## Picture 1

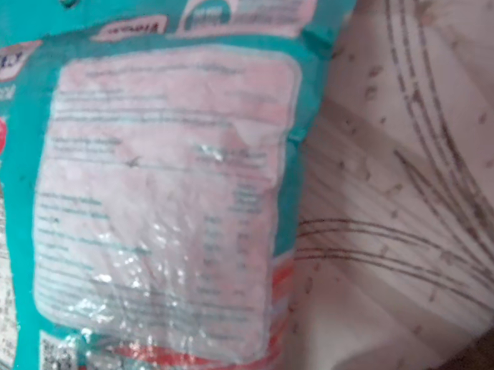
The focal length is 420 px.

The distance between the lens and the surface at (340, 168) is 9.8 centimeters.
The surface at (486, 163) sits 8.6 centimeters from the camera.
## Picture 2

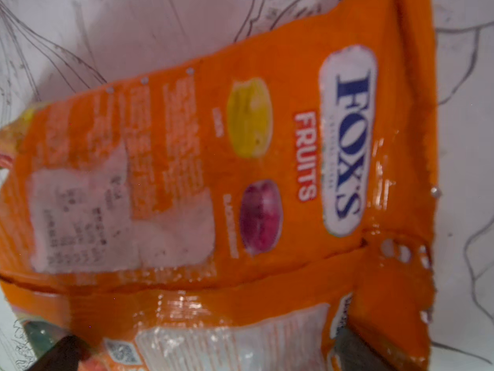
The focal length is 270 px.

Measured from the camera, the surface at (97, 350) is 8.0 centimeters away.
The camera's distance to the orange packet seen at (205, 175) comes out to 6.7 centimeters.
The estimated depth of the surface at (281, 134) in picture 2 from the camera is 6.6 centimeters.
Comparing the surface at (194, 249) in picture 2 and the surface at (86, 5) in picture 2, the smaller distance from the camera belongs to the surface at (194, 249) in picture 2.
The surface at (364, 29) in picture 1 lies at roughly 9.3 centimeters from the camera.
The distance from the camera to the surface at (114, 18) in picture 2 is 9.2 centimeters.
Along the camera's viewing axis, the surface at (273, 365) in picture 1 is 8.6 centimeters out.
